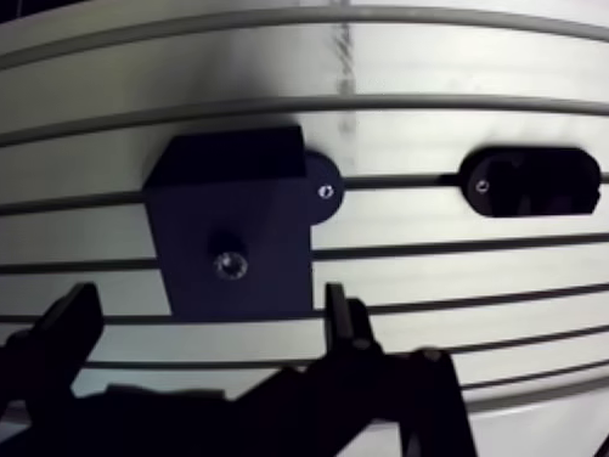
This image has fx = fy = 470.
[INFO] camera range to the spot at <428, 94> (millimetres): 250
[INFO] proximity winner the spot at <548, 364> vs the spot at <74, 268>: spot at <74, 268>
[INFO] the spot at <434, 319> camera depth (millimetres): 335
[INFO] farther from lens, the spot at <559, 237> or the spot at <280, 23>: spot at <559, 237>
[INFO] camera range to the spot at <169, 39> (millimetres): 228
[INFO] distance the spot at <548, 364> to the spot at <169, 39> (millimetres): 398
[INFO] the spot at <434, 319> distance from the spot at <428, 94> (millimetres): 169
